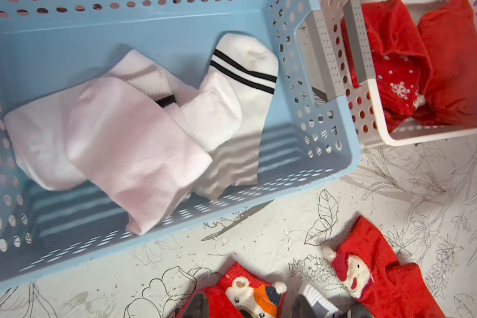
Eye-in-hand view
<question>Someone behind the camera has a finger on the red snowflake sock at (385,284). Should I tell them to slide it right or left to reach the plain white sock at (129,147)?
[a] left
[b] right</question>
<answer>[a] left</answer>
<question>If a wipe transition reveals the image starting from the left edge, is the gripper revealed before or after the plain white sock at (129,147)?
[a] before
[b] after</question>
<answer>[b] after</answer>
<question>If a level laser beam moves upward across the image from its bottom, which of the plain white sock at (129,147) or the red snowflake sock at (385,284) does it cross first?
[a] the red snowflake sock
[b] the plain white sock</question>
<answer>[a] the red snowflake sock</answer>
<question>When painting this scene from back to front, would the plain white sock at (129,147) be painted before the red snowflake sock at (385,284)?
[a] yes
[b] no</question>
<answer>[b] no</answer>
